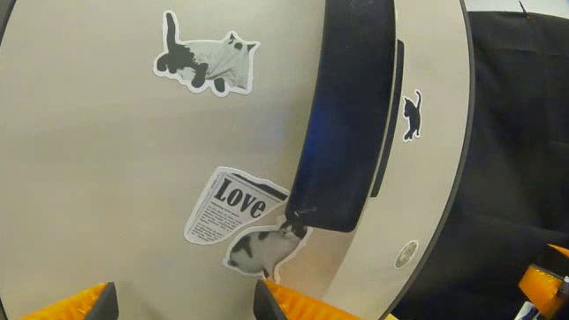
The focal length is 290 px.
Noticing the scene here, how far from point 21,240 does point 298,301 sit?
0.155 meters

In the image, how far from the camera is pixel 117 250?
127 millimetres

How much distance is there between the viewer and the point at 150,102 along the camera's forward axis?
0.385ft

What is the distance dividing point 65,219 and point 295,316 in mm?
128

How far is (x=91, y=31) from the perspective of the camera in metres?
0.094

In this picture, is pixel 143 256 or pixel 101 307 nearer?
pixel 101 307

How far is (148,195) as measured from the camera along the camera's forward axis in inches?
5.04

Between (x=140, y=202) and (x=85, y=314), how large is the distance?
0.071 metres

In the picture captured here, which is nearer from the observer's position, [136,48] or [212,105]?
[136,48]

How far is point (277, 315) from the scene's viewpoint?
0.113m

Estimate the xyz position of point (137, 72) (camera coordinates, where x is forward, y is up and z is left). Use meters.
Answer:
(0.111, 0.046, 0.065)

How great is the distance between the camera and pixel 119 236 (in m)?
0.126

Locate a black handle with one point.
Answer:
(349, 94)

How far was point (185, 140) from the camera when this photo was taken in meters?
0.130

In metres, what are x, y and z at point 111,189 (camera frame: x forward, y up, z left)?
(0.118, -0.018, 0.083)

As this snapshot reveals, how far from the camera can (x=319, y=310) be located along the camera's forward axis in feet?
0.391

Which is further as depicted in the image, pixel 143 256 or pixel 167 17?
pixel 143 256
